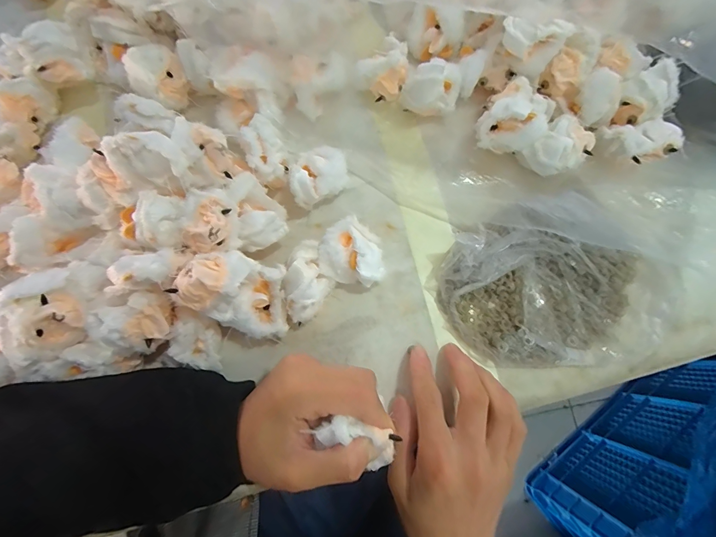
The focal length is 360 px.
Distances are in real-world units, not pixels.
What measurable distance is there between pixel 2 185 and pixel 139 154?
16.5 centimetres

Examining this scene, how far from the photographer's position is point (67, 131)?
0.319m

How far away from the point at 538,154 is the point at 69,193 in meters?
0.402

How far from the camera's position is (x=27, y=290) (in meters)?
0.251

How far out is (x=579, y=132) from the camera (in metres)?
0.327

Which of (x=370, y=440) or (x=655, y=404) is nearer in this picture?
(x=370, y=440)

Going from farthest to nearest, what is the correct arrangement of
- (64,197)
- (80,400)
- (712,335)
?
(712,335)
(64,197)
(80,400)

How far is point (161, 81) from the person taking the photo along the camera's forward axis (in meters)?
0.331

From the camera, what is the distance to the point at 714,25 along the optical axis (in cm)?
31.5

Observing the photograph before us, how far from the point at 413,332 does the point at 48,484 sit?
27.2 centimetres

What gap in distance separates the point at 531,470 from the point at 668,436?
315 mm

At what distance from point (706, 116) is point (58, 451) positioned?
58.9 centimetres

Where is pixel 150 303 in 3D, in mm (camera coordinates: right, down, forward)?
(-148, 25, 256)

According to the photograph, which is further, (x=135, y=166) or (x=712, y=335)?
(x=712, y=335)

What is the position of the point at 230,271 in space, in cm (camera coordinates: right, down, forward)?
(-9.0, 0.2, 25.5)

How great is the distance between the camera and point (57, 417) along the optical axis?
24.0cm

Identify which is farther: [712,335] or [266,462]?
[712,335]

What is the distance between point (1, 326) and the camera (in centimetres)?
25.2

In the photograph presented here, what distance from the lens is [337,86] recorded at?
0.360 metres

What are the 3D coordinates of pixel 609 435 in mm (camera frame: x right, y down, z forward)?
(604, 402, 863)

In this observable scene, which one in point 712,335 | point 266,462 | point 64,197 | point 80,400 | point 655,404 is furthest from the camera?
point 655,404

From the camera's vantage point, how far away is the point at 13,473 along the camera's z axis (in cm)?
22.5

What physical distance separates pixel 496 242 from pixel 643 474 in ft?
2.423
